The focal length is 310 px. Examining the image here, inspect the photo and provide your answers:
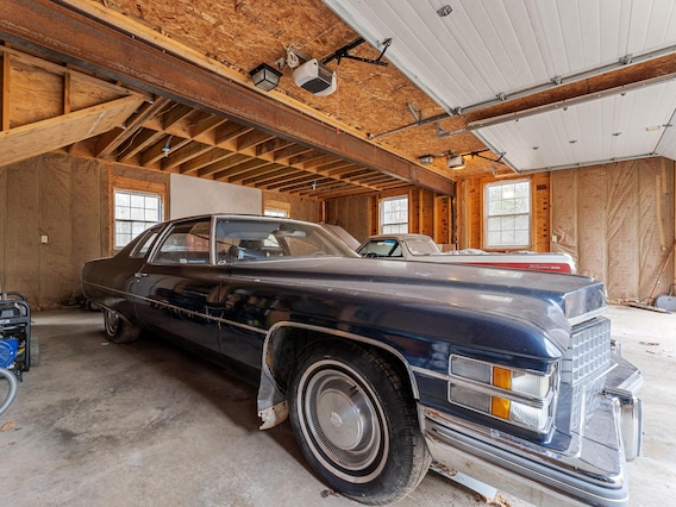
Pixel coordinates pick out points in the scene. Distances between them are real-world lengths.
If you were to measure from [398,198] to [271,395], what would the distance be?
947cm

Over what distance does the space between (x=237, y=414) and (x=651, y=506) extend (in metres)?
2.21

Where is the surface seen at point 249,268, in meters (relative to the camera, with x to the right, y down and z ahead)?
(-0.57, 0.09, 1.96)

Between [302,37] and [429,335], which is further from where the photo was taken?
[302,37]

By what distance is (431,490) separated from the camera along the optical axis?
1.52 metres

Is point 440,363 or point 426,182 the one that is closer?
point 440,363

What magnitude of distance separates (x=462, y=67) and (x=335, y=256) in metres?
2.51

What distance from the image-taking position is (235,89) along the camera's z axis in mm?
3755

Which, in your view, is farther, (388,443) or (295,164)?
(295,164)

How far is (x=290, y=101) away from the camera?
4235 millimetres

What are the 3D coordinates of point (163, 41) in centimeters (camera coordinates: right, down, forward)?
(-168, -204, 293)

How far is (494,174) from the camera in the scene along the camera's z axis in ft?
27.1

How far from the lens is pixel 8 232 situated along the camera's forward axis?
5636 millimetres

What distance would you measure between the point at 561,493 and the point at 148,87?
4056mm

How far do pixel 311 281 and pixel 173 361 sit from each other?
234 cm

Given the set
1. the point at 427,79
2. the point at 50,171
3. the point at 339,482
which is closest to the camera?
the point at 339,482

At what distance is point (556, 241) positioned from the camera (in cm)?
809

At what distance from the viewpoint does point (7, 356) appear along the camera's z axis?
7.90 feet

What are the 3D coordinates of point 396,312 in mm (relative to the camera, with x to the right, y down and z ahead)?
(224, 228, 1227)

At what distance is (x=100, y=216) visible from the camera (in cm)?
668

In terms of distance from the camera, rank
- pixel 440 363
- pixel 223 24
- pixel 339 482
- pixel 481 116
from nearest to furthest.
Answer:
pixel 440 363 < pixel 339 482 < pixel 223 24 < pixel 481 116

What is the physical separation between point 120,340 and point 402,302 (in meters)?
3.81

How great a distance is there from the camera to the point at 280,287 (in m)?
1.66
